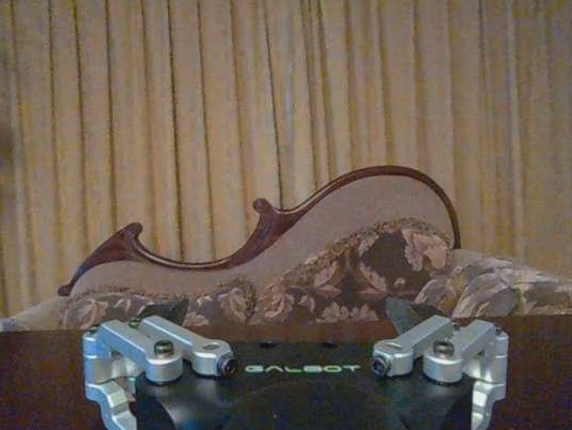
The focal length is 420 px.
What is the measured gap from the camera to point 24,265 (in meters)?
2.270

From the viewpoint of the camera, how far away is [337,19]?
223.7cm

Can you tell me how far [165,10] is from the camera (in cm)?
221.5

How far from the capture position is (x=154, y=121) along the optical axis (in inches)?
88.30

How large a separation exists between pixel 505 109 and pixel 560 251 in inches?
32.03

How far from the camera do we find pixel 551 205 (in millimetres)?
2271

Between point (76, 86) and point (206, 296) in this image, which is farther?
point (76, 86)

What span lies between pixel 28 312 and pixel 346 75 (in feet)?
6.060

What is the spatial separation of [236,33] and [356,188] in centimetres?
113.8

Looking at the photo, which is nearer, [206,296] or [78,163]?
[206,296]

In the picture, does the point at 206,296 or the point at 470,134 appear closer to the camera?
the point at 206,296

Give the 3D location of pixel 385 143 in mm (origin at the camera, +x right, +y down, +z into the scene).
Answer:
(534, -385, 2274)

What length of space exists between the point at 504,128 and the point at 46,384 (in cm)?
239.3

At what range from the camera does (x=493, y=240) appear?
230.6 centimetres

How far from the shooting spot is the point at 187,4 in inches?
87.11

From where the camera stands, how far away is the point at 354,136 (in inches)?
89.32

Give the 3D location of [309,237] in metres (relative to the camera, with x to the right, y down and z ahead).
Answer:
(0.094, 0.092, 1.701)
